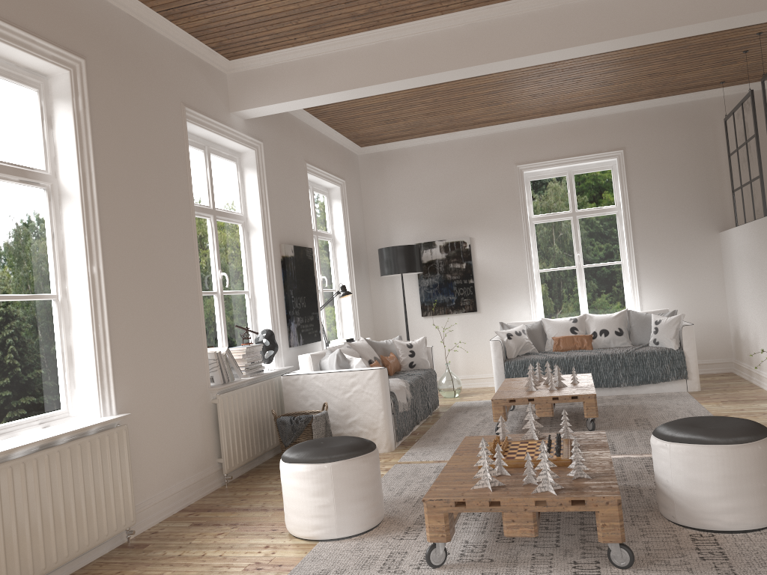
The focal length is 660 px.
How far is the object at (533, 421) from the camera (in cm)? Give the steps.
Endpoints: (531, 402), (523, 439)
Real size ≈ 20.5 cm
Apparent size = √((531 - 523)² + (439 - 402)²) = 38 px
Depth = focal length · real size / apparent size = 660 · 20.5 / 38 = 356.1 cm
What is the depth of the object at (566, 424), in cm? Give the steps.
Endpoints: (563, 410), (573, 439)
Real size ≈ 16.7 cm
Apparent size = √((573 - 563)² + (439 - 410)²) = 31 px
Depth = focal length · real size / apparent size = 660 · 16.7 / 31 = 355.5 cm
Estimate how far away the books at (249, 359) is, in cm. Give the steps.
Endpoints: (237, 359), (262, 360)
Real size ≈ 19.6 cm
Apparent size = √((262 - 237)² + (360 - 359)²) = 25 px
Depth = focal length · real size / apparent size = 660 · 19.6 / 25 = 517.4 cm
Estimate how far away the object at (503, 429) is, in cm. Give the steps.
Endpoints: (500, 416), (506, 439)
Real size ≈ 13.0 cm
Apparent size = √((506 - 500)² + (439 - 416)²) = 24 px
Depth = focal length · real size / apparent size = 660 · 13.0 / 24 = 357.5 cm
